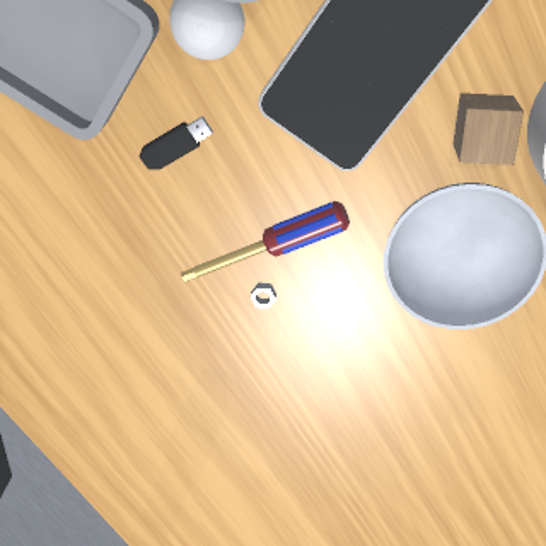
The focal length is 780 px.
Input: Sideways adjustment for the phone in centimetres? Positive means right.
Output: +2.0
Input: How far to the side of the end effector does the ball lie in centimetres? Positive means right.
Output: -6.7
Input: Report the distance the tray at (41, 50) lies ahead of the fingertips along the gripper's heading. I need it in centimetres.
Output: 40.9
Input: Forward gap along the gripper's pointing direction between gripper tips and the spot at (113, 106) in centimetres?
Output: 39.3
Input: gripper pushed 20 cm where it points... still short of the ball? Reply YES or NO.
Output: YES.
Input: Relative to my gripper, is the spot at (145, 166) on the left or the right?
Output: left
